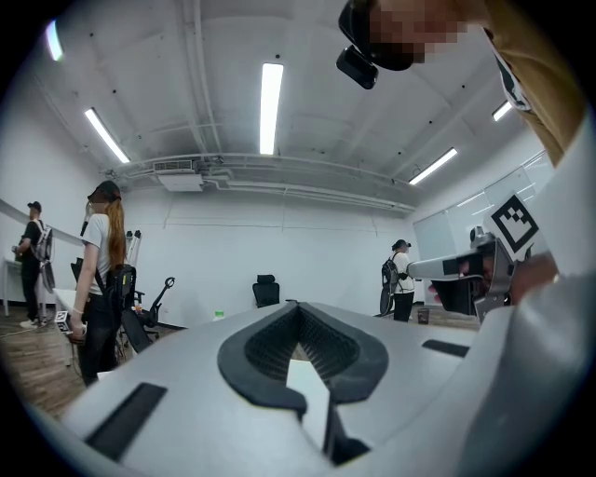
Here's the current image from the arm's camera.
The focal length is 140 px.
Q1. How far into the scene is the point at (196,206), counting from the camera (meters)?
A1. 2.613 m

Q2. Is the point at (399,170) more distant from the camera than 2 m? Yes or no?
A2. yes

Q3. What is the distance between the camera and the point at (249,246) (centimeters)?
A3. 265.7 cm

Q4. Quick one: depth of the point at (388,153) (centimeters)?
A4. 285.3 cm

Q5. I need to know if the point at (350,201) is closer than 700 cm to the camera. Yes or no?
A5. yes

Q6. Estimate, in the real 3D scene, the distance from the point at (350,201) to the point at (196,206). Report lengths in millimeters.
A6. 3405 mm

